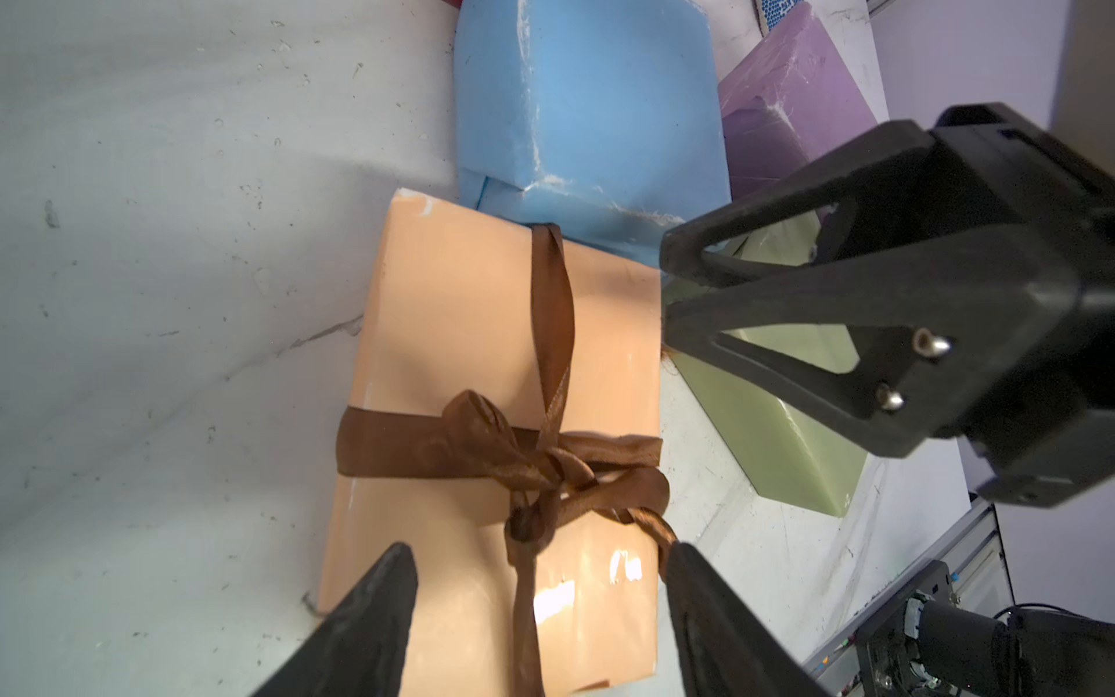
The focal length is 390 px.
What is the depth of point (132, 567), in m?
0.139
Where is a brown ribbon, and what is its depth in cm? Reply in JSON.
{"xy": [547, 466], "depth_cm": 13.2}
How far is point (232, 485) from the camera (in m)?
0.155
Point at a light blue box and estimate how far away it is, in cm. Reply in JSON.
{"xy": [590, 134], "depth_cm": 16.7}
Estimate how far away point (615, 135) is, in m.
0.175
